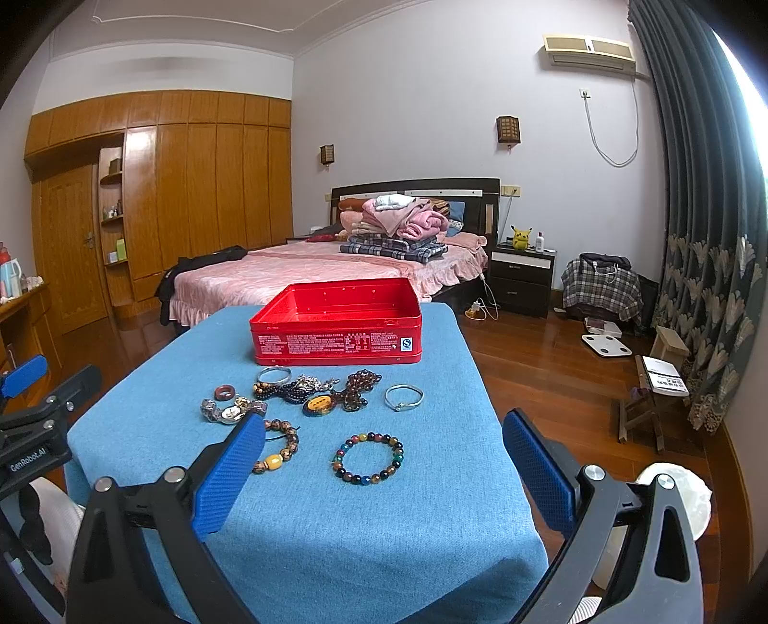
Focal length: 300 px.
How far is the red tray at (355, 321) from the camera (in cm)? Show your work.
True size: about 23.5 cm
Edge pixels: (250, 326), (421, 319)
Size in pixels = sqrt((421 - 250)^2 + (326 - 319)^2) = 171 px
Distance from the camera = focal length * true size / size in pixels = 300 * 23.5 / 171 = 41.2 cm
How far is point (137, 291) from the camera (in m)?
2.306
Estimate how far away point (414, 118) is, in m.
2.357
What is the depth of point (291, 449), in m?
0.249
